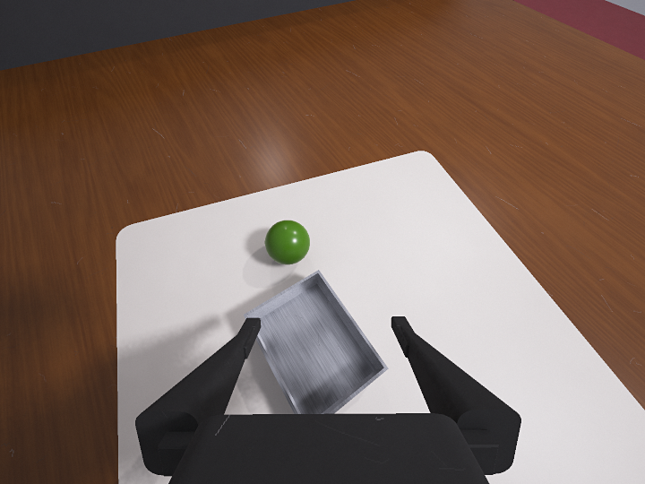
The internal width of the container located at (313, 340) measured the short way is 62 mm.
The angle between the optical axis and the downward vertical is 29 deg.
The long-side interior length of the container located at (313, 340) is 83 mm.
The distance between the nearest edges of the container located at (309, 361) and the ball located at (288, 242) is 19 mm.
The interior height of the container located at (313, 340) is 25 mm.
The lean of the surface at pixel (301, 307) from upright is 90 deg.
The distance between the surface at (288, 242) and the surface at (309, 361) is 94 mm.
